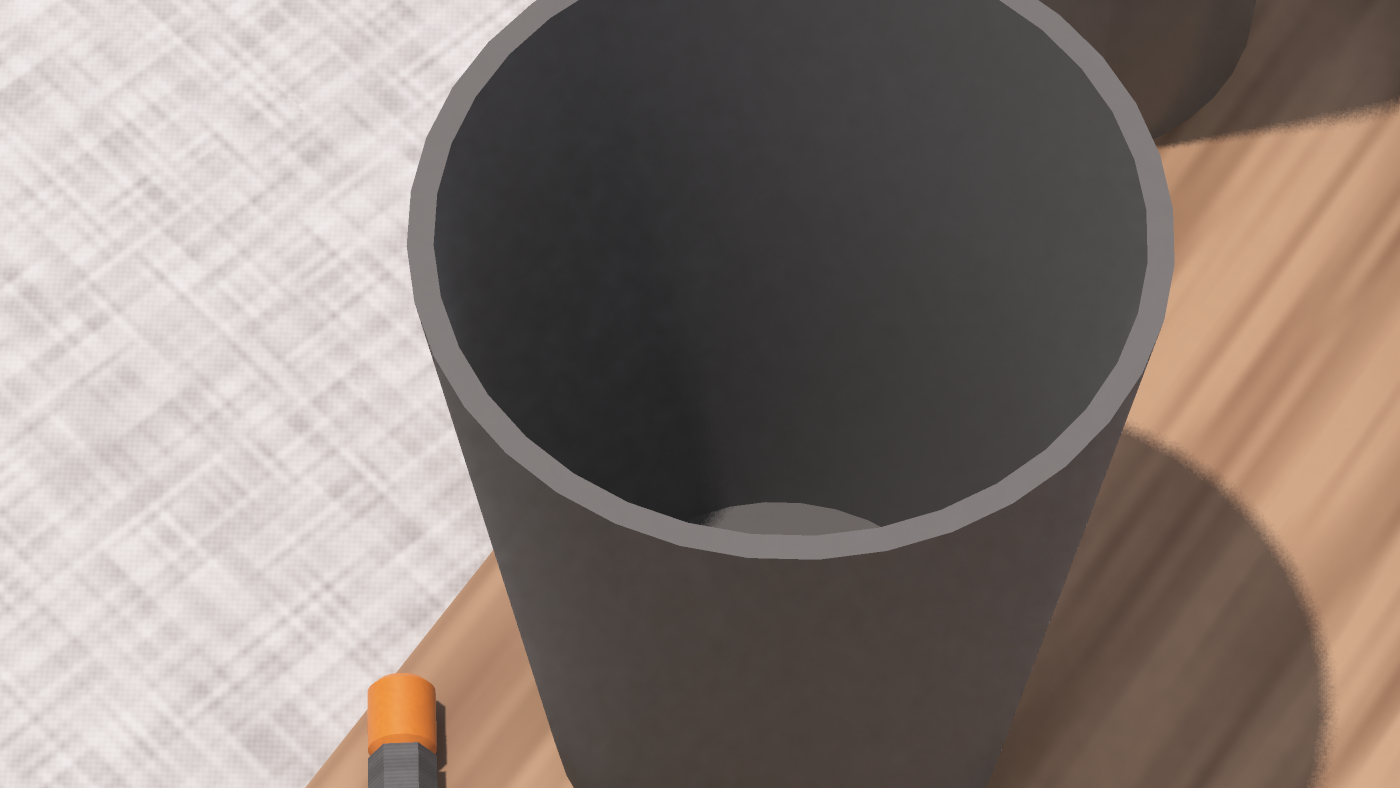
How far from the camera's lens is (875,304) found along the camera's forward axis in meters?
0.606

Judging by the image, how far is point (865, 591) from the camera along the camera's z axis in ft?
1.721

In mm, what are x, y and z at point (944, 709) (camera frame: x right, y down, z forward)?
(29, 37, 568)

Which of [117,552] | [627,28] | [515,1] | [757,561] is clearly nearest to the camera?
[757,561]

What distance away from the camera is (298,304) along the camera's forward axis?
665 millimetres

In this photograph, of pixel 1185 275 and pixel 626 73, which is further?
pixel 1185 275

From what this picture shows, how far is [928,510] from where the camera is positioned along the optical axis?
24.78 inches

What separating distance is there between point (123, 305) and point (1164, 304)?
0.187m

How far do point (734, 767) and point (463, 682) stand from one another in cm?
6.9

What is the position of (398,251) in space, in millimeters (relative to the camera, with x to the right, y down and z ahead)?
(-42, -20, 669)

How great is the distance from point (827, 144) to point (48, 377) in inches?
5.15

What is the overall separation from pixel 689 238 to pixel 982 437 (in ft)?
0.152

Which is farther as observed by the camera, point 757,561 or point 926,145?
point 926,145

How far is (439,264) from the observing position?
539mm

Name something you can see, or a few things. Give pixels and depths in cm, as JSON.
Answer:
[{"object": "cup", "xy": [787, 367], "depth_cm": 61.9}]

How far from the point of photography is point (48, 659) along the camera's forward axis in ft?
2.083

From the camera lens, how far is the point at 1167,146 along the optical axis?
2.220ft

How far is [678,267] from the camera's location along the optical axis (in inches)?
23.61
